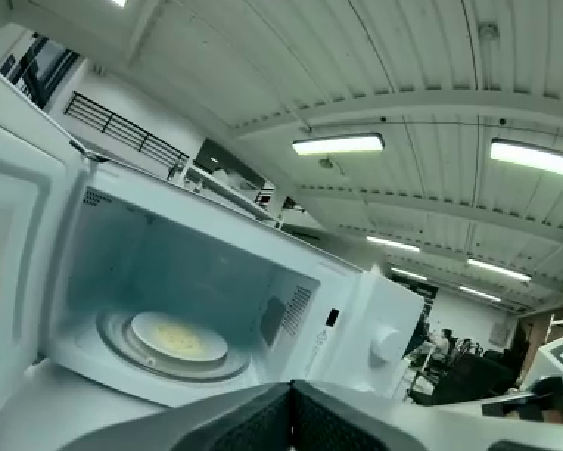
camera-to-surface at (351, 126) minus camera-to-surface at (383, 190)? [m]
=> -1.03
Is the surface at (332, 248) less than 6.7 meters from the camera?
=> yes
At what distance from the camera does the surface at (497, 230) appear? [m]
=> 2.65
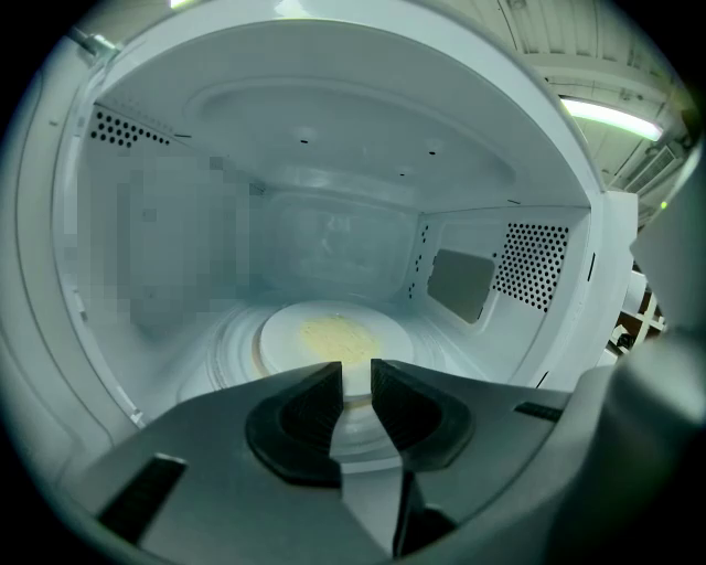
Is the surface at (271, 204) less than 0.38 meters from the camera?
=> yes
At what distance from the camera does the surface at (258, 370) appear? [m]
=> 0.11
